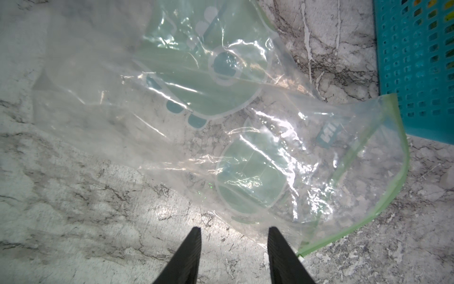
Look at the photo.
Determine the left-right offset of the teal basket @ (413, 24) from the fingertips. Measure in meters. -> Right: 0.222 m.
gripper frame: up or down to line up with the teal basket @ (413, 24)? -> Up.
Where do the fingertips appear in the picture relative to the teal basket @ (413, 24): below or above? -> Below.
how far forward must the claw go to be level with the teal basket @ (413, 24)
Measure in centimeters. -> 17.2 cm.
